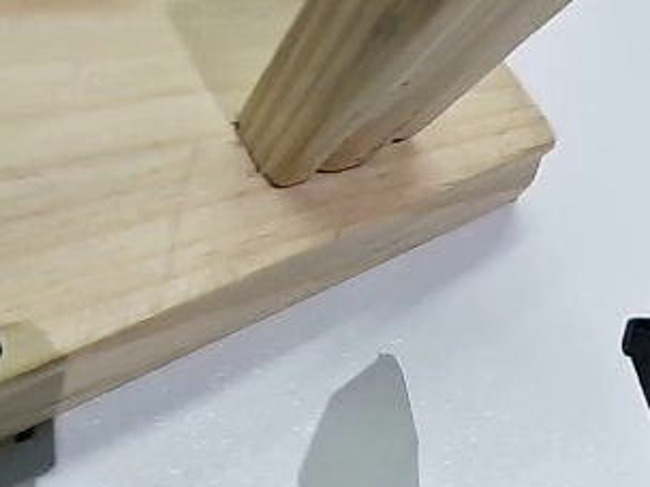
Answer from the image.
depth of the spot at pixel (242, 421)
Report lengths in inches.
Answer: 5.3
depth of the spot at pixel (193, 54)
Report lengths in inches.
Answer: 5.7
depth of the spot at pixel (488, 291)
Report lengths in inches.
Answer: 6.4
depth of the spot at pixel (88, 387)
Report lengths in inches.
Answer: 4.9
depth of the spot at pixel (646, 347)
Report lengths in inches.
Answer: 3.7
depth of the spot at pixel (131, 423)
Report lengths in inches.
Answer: 5.1
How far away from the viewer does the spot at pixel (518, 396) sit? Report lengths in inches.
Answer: 6.0
